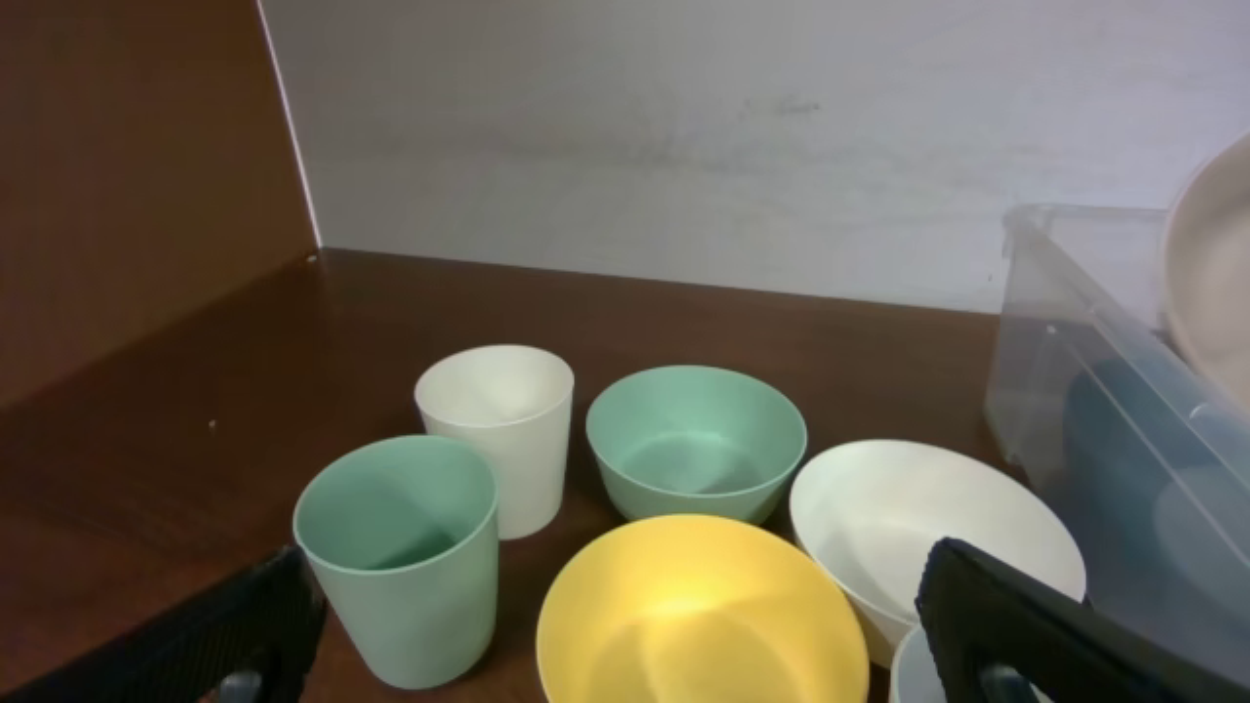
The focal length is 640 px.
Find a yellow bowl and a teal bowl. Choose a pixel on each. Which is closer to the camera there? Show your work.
Yellow bowl: at (696, 616), depth ≈ 28.7 cm
Teal bowl: at (696, 432), depth ≈ 40.9 cm
Comparison: 28.7 < 40.9
Closer to the camera: yellow bowl
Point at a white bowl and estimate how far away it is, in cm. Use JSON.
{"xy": [887, 495], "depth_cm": 34.1}
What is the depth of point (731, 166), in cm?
57.9
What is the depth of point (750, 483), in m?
0.371
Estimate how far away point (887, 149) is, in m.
0.538
